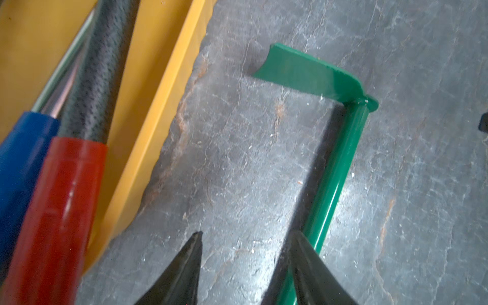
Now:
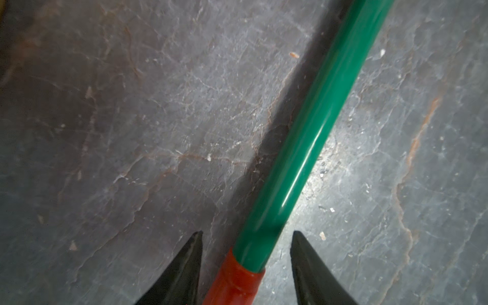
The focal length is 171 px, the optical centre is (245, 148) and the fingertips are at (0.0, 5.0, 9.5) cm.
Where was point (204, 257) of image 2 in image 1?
out of view
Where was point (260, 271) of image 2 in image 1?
out of view
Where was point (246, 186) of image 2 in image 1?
[276, 268]
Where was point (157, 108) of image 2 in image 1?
[222, 222]
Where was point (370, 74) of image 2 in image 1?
[347, 188]
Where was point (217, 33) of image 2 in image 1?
[255, 175]
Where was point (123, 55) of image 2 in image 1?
[204, 193]
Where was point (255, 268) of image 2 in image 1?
out of view
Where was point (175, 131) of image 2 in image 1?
[232, 235]
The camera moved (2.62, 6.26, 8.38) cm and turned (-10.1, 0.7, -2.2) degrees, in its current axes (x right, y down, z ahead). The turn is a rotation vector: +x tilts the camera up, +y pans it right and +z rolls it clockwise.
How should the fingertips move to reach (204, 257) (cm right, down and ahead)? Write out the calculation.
In image 1: out of view, so can't triangulate
Depth ≈ 11.5 cm
Right of the camera ≈ -2.7 cm
Down from the camera ≈ 6.8 cm
From the fingertips = (right, down, depth) - fingertips = (-2.7, 6.8, 11.5) - (0.0, 5.0, 9.5) = (-2.7, 1.8, 2.0) cm
Between the fingers? no
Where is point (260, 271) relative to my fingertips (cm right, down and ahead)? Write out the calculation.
In image 1: out of view, so can't triangulate
Depth ≈ 9.9 cm
Right of the camera ≈ 0.9 cm
Down from the camera ≈ 6.7 cm
From the fingertips = (right, down, depth) - fingertips = (0.9, 6.7, 9.9) - (0.0, 5.0, 9.5) = (0.9, 1.7, 0.4) cm
Between the fingers? maybe
